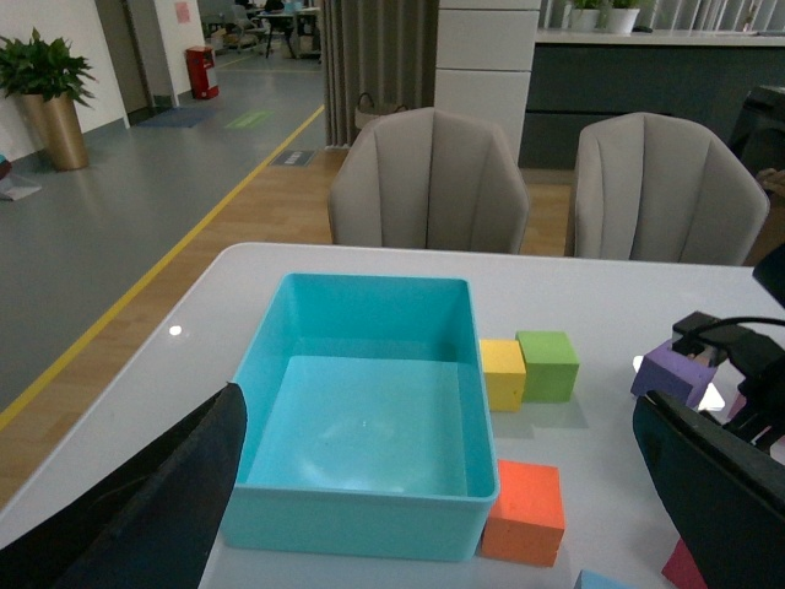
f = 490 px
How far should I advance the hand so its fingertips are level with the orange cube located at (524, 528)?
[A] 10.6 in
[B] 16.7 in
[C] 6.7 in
C
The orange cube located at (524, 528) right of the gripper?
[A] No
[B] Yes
B
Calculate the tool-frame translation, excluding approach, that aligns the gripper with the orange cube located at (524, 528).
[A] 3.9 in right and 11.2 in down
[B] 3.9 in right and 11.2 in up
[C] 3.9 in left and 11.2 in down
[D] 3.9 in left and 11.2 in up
A
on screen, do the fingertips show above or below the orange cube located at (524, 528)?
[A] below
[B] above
B
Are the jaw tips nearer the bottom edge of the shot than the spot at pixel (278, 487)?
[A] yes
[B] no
B
